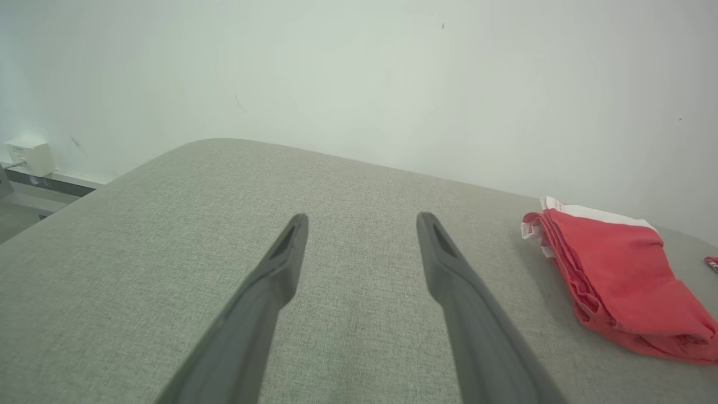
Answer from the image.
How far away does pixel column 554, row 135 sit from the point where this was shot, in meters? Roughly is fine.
0.60 meters
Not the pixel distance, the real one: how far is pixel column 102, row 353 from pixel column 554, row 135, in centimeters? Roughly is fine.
79 centimeters
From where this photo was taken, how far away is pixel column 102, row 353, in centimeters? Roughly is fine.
16 centimeters
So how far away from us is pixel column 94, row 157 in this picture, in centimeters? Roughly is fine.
71 centimeters
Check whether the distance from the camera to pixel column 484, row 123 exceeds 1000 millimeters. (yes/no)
no
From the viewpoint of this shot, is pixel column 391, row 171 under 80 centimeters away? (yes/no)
yes
